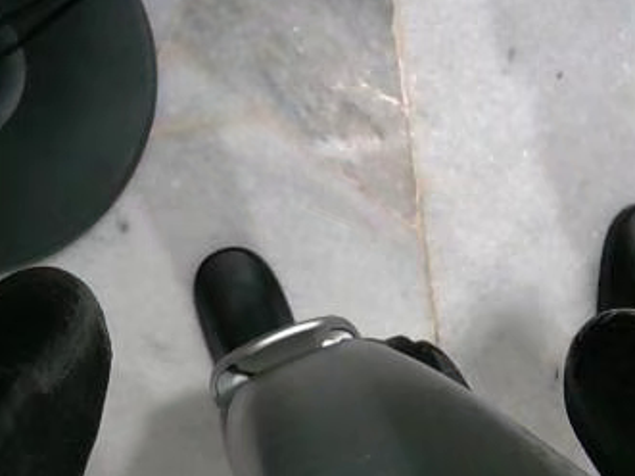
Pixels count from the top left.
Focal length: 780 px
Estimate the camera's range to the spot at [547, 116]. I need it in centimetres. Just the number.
63.6

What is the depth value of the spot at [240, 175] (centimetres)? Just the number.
61.1

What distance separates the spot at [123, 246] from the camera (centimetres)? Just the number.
59.9

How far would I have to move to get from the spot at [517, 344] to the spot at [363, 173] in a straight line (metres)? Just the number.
0.186

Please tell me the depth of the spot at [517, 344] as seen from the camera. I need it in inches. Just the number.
24.8

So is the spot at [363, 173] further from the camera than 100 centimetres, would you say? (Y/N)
N

